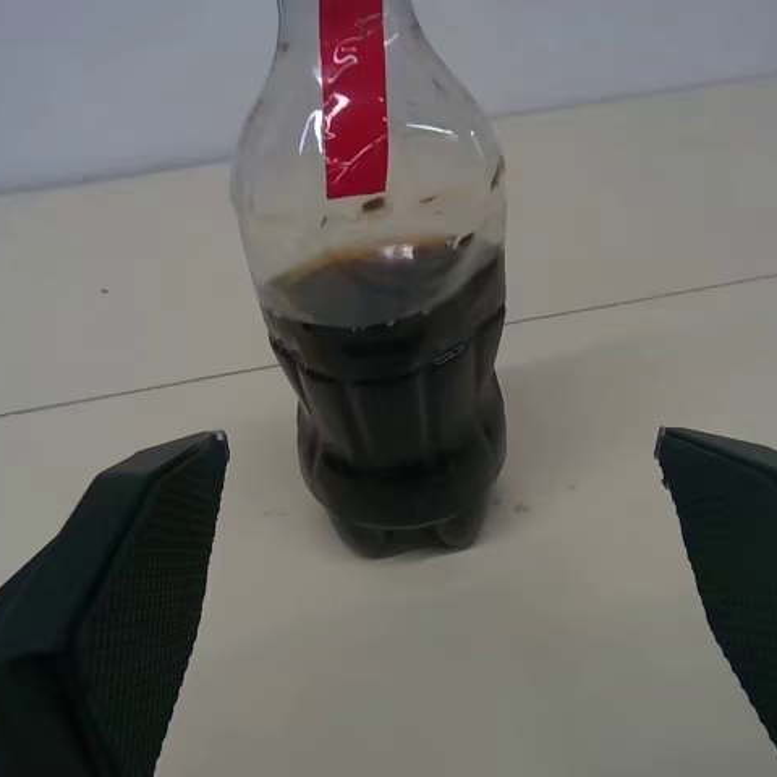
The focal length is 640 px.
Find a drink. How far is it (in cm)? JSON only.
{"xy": [431, 365], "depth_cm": 14.4}
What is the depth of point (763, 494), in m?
0.075
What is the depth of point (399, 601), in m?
0.183
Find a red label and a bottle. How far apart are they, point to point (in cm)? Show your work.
Red label: at (355, 120), depth ~ 12.2 cm
Bottle: at (369, 170), depth ~ 12.6 cm
Difference in the image plane ~ 0.9 cm
Depth difference = 12.6 - 12.2 = 0.4 cm
Distance = sqrt(difference in the image plane**2 + depth difference**2) = sqrt(0.9**2 + 0.4**2) = 1.0 cm
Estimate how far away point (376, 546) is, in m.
0.194
